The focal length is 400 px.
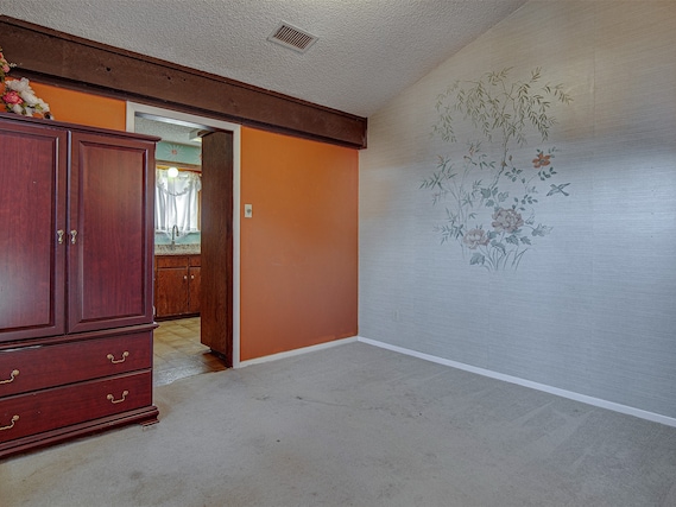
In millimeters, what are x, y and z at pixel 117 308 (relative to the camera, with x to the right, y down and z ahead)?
(-1373, 339, 2434)

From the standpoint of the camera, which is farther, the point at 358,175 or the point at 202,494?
the point at 358,175

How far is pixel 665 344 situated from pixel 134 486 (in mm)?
3294

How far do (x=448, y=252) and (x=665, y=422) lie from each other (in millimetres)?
1974

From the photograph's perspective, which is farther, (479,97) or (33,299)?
(479,97)

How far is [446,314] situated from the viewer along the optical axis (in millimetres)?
3892

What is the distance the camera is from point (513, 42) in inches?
134

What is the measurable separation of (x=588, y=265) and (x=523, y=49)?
1845 mm

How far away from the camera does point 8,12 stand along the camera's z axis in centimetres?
240

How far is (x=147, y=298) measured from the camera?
2.55 metres

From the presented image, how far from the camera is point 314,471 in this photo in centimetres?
205

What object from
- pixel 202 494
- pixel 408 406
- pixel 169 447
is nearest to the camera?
pixel 202 494

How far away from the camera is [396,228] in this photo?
4.34 meters

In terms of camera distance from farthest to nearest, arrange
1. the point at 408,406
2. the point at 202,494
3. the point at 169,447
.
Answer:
1. the point at 408,406
2. the point at 169,447
3. the point at 202,494

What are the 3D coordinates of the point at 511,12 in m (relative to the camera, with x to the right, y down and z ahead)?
(1.45, -2.03, 3.38)

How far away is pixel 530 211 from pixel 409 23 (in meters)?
1.83

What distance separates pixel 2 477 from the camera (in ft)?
6.32

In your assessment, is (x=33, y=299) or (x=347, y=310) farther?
(x=347, y=310)

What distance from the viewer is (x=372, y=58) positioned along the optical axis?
3.60 meters

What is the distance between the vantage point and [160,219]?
20.5 ft

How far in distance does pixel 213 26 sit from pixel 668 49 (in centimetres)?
308

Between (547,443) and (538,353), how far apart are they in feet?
3.37

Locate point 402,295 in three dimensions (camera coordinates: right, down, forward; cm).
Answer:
(68, 45, 429)
